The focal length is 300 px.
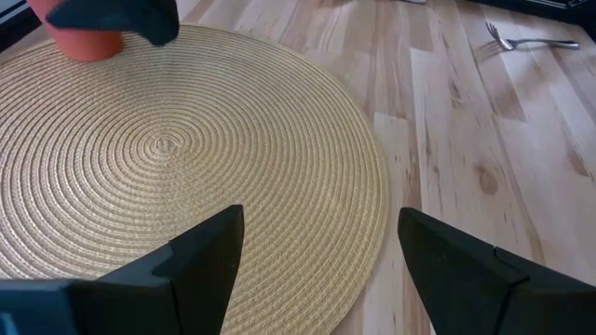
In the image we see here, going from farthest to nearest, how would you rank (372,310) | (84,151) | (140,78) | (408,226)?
(140,78)
(84,151)
(372,310)
(408,226)

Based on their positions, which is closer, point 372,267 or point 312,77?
point 372,267

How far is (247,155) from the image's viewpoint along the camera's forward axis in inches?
10.13

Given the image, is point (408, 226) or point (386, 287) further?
point (386, 287)

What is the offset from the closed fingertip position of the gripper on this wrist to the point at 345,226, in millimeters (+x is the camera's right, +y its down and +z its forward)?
(24, 24, 121)

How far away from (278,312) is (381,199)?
12.0 cm

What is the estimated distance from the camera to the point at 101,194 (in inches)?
8.61

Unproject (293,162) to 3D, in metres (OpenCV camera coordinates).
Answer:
(-0.005, -0.007, 0.260)

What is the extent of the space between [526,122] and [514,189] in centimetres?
11.5

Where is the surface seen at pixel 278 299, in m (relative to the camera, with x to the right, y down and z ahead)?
(-0.013, 0.082, 0.192)

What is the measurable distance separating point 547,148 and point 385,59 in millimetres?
205

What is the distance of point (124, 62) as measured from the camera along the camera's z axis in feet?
1.005

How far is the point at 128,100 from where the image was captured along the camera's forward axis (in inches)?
10.86

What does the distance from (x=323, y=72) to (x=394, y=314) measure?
255mm

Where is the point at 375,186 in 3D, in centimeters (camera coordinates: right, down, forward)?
(6.4, 1.4, 25.6)

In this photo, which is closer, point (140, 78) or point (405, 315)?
point (405, 315)

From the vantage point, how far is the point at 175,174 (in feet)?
0.777

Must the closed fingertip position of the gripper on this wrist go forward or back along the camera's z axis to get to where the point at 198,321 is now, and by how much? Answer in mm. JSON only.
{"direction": "back", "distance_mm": 41}

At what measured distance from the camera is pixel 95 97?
274mm

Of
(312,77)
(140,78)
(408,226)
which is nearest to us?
(408,226)

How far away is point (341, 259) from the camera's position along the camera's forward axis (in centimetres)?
21.4

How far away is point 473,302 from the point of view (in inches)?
2.71

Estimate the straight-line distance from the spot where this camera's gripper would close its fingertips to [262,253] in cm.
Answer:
11.3

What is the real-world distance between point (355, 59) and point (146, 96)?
23.9 centimetres

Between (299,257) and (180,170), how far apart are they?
0.381ft

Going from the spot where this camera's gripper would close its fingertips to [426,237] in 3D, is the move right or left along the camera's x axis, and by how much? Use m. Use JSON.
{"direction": "right", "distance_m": 0.027}

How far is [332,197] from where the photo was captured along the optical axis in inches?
9.61
